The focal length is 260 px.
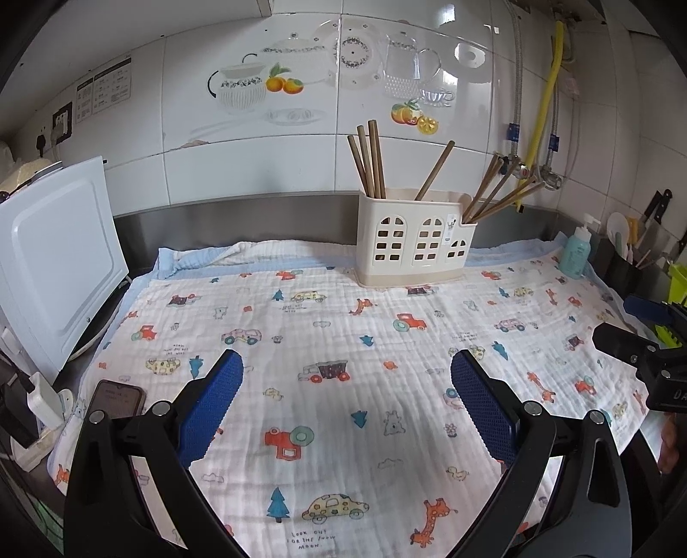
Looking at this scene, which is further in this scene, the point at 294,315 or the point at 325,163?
the point at 325,163

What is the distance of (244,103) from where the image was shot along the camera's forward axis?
36.0 centimetres

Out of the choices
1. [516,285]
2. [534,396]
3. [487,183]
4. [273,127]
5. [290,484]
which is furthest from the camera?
[516,285]

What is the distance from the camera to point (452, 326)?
1.101 feet

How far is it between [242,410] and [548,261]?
717 millimetres

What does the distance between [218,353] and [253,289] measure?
134mm

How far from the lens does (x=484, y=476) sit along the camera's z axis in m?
0.16

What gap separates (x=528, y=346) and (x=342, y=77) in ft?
1.71

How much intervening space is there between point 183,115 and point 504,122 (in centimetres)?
65.9

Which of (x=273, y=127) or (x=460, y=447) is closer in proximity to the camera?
(x=460, y=447)

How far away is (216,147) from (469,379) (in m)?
0.49

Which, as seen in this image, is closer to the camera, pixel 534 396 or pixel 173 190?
pixel 534 396

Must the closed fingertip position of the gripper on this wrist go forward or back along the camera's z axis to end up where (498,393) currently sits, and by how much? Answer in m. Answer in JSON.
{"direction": "back", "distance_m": 0.057}

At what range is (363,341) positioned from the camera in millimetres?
312

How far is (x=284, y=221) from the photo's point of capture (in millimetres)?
464

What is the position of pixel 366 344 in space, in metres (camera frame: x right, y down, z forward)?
(0.024, 0.080, 0.307)

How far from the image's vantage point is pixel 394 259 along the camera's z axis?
390 millimetres

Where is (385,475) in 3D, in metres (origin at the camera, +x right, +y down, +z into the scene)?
(0.032, 0.165, 0.174)

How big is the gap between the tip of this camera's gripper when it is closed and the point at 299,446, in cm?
13.5

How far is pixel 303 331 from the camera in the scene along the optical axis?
32.1 centimetres

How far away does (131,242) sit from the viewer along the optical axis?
41.5cm

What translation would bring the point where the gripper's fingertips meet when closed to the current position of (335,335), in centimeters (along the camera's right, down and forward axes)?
(-1.3, 3.5, 18.7)

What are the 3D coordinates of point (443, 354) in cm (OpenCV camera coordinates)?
(11.6, 9.2, 29.5)

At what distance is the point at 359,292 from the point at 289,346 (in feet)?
0.47

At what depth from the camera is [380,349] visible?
0.30 metres

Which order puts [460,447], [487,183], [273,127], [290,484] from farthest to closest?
[273,127] → [487,183] → [460,447] → [290,484]

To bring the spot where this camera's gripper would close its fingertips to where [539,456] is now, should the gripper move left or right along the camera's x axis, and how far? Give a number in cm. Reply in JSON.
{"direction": "right", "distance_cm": 5.1}
